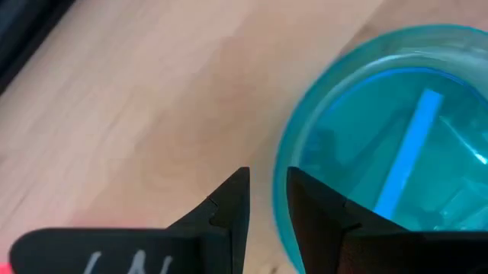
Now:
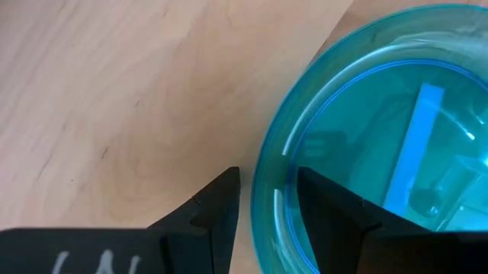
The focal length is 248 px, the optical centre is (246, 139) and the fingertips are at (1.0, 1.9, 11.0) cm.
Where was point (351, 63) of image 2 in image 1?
[361, 68]
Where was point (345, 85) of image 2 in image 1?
[353, 87]
